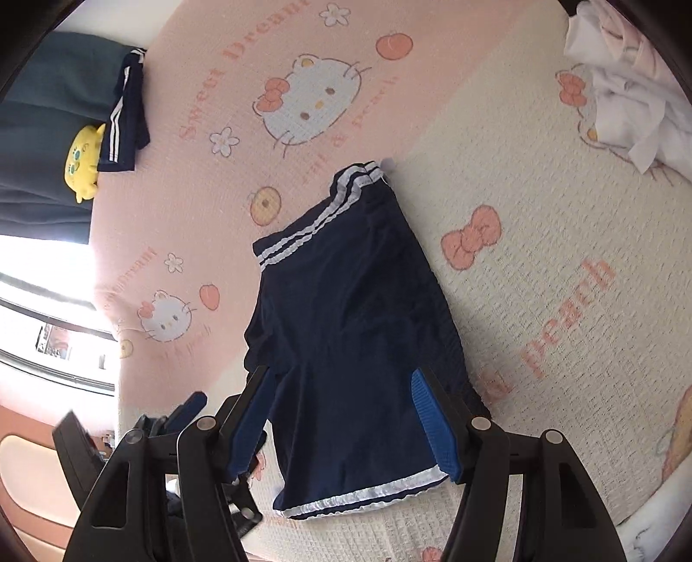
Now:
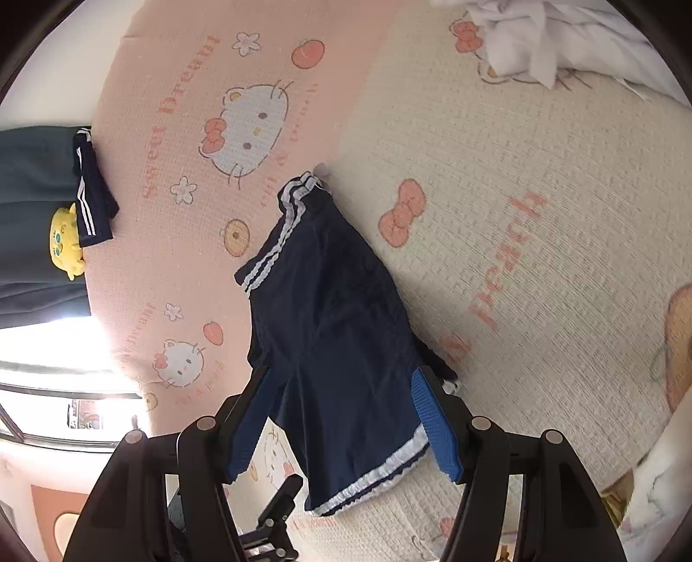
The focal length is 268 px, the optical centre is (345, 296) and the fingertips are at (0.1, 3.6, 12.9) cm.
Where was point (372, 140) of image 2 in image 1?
[452, 153]
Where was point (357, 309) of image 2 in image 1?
[399, 321]
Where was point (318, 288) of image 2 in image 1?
[358, 286]
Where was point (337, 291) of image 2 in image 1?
[379, 295]
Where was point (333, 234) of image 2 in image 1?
[391, 234]
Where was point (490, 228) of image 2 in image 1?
[559, 281]
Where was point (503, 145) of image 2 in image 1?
[588, 207]
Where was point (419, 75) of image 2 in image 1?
[517, 108]
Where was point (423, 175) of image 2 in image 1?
[504, 207]
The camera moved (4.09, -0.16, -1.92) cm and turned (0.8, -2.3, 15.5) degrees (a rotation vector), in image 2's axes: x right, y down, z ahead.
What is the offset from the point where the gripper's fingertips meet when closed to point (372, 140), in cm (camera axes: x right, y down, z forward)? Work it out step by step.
In image 1: (452, 153)
Lens distortion: too large to triangulate
Depth by eye ≈ 21.9 cm
Right of the camera ≈ 2.5 cm
Down from the camera ≈ -14.5 cm
Offset = (right, down, depth) − fingertips = (2.5, -14.5, 21.9) − (0.1, 3.6, 12.9) = (2.4, -18.1, 9.0) cm
Would closing now pinch that exact spot? no
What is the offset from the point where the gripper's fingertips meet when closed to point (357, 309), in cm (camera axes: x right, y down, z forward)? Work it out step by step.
In image 1: (399, 321)
Lens distortion: small
With the camera's turn undone = (399, 321) rotated by (-0.8, 2.3, -15.5) degrees = (416, 308)
Shift in x = 416 − 357 = 59 px
Pixels from centre = 416 − 345 = 71 px
Depth = (focal length × move right − pixels from centre × move ahead) / shift = (268 × 4.09 − 71 × (-1.92)) / 59 = (1096.12 − (-136.32)) / 59 = 1232.44 / 59 = 20.9 cm
Right of the camera = (x − centre x) × depth / focal length = (357 − 345) × 20.9 / 268 = 0.9 cm
Down from the camera = (y − centre y) × depth / focal length = (309 − 296) × 20.9 / 268 = 1.0 cm
Offset = (right, down, depth) − fingertips = (0.9, 1.0, 20.9) − (0.1, 3.6, 12.9) = (0.8, -2.6, 8.0) cm
Would closing now pinch that exact spot? no
